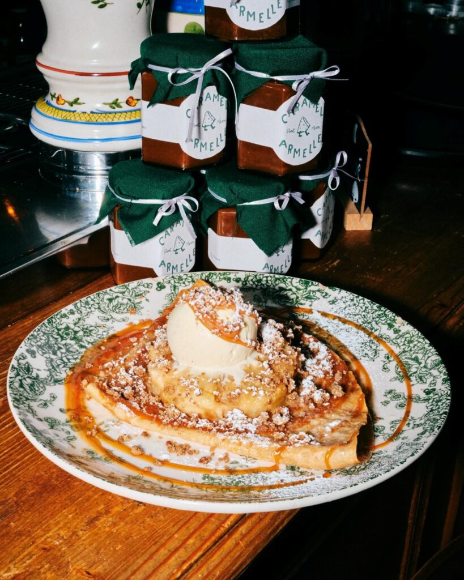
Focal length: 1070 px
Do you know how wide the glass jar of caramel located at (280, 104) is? Something like 2.5 inches.
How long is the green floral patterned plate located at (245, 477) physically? It measures roughly 10.8 inches.
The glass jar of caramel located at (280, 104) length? I make the glass jar of caramel located at (280, 104) about 3.9 inches.
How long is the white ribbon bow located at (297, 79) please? Estimated 3.1 inches.
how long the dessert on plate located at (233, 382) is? Best guess, 7.2 inches.
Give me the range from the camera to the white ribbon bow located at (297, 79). Depth: 30.4 inches.
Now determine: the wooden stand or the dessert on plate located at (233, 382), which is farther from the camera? The farther one is the wooden stand.
